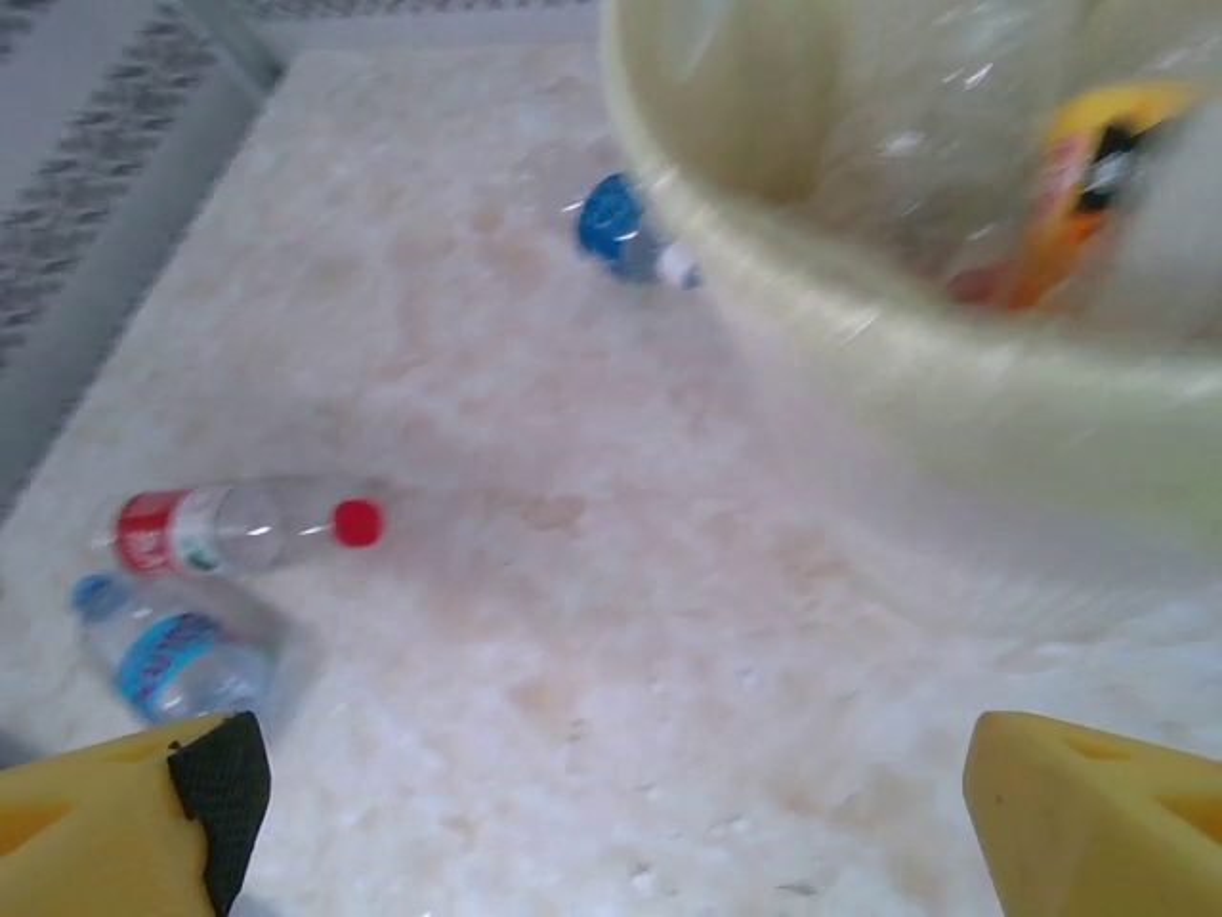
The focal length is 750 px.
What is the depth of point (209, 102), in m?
0.808
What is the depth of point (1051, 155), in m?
0.222
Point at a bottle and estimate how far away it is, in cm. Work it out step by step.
Pixel: (260, 524)
Endpoints: (233, 481), (245, 574)
Apparent size = sqrt((245 - 233)^2 + (574 - 481)^2) = 94 px
Actual size: about 6.4 cm
Depth = focal length * actual size / apparent size = 750 * 6.4 / 94 = 51.1 cm
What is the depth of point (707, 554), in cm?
44.3
